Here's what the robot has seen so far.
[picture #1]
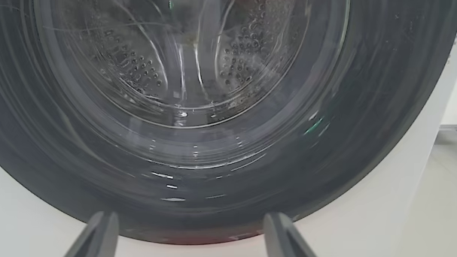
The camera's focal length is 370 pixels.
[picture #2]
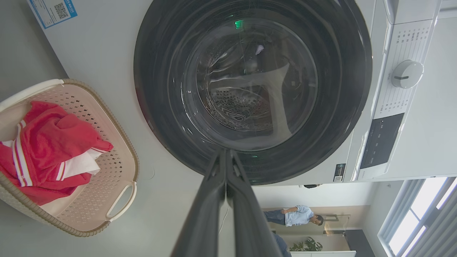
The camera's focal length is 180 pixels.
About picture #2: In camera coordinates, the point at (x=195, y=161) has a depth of 15.4 inches.
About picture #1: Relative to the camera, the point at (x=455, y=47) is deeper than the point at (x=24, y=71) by 1.8 inches.
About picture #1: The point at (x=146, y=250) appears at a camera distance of 17.2 inches.
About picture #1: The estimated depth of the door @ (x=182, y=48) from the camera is 14.2 inches.
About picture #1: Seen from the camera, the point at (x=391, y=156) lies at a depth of 16.0 inches.
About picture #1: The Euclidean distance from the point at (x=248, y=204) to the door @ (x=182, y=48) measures 6.5 inches.
